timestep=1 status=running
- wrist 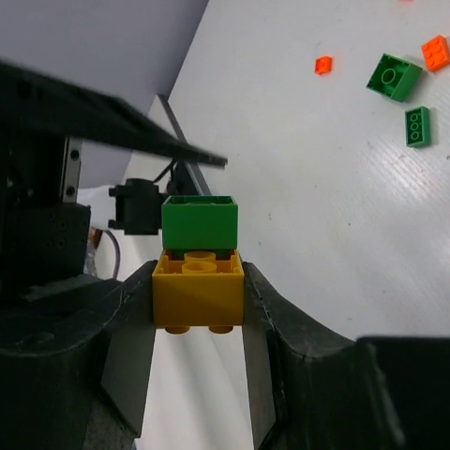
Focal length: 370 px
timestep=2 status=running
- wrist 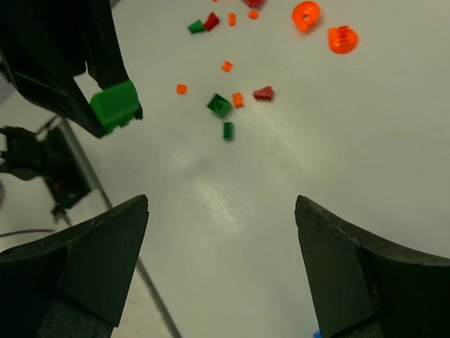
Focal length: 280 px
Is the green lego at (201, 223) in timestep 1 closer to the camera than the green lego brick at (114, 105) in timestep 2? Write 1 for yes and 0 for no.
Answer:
1
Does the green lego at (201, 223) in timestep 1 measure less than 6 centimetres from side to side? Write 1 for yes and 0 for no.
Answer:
1
